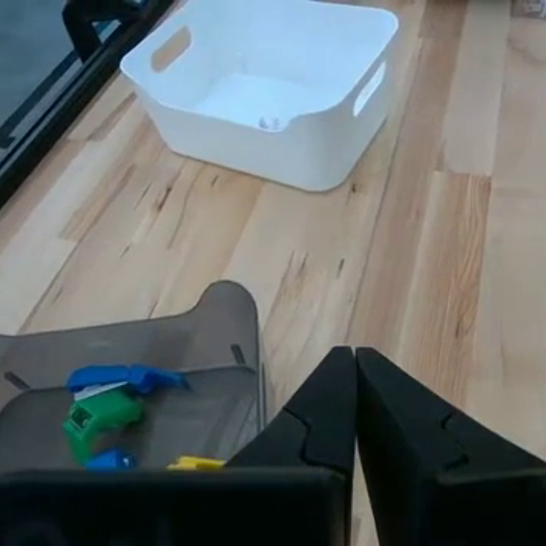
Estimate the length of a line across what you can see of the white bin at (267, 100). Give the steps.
Real size ~ 21.5 cm
Edge pixels: (123, 72), (386, 105)
Size in pixels = sqrt((386 - 123)**2 + (105 - 72)**2) = 265 px
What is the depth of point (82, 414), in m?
0.270
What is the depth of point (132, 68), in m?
0.402
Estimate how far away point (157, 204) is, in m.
0.410
